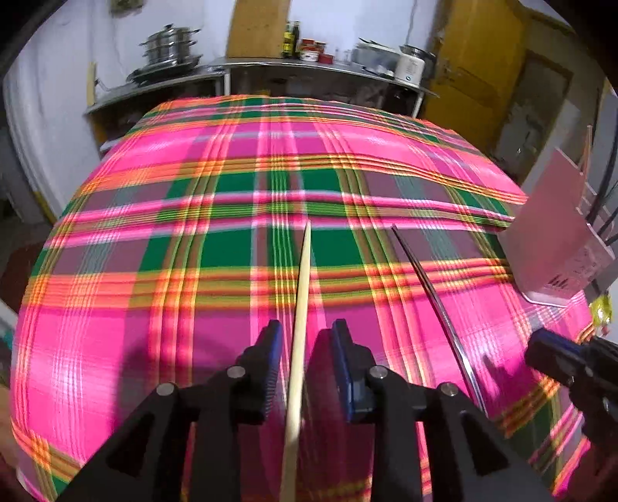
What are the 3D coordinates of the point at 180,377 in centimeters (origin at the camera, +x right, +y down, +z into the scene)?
(-6.6, 6.0, 10.4)

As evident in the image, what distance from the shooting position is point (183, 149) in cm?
23.1

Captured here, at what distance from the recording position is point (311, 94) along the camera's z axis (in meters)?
1.154

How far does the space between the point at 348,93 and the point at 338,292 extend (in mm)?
1519

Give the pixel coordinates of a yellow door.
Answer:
(483, 58)

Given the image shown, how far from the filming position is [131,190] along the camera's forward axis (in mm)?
183

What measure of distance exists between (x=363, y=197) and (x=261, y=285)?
0.412 feet

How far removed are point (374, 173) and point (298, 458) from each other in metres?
0.251

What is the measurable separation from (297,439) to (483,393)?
0.420 feet

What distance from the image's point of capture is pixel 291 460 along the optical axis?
3.24 inches

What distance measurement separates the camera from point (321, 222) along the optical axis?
7.15 inches

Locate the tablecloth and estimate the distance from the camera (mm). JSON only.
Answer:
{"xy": [193, 232], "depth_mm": 161}

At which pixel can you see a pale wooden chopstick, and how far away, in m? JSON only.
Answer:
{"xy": [301, 309], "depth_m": 0.137}

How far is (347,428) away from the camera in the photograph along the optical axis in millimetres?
101

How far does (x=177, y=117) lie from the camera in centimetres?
30.6

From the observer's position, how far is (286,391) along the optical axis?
110mm

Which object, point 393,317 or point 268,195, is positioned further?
point 268,195

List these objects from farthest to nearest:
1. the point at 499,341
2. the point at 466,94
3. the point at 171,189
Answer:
the point at 466,94, the point at 171,189, the point at 499,341

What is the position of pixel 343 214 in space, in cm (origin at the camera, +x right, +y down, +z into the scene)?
(3.2, -4.1, 19.0)

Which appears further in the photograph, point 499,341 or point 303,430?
point 499,341

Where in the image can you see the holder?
[556,232]

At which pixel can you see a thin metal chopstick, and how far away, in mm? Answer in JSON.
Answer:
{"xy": [429, 286], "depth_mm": 159}
